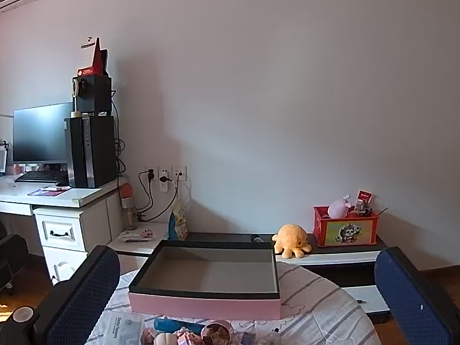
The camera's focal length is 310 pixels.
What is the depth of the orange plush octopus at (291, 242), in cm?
149.0
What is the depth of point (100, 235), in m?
1.37
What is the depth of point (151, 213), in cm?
171.6
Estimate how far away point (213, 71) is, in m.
1.62
